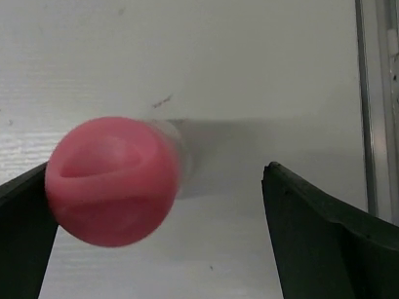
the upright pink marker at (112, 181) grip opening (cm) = 4.1
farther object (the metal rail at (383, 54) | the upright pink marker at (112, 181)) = metal rail
